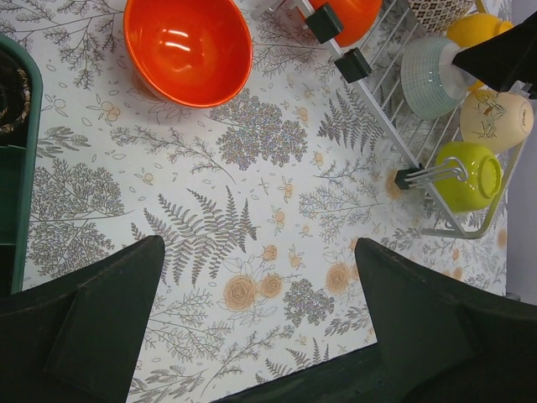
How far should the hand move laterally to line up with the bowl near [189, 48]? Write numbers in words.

left: seven centimetres

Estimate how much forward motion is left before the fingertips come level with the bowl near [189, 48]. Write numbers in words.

twenty-two centimetres

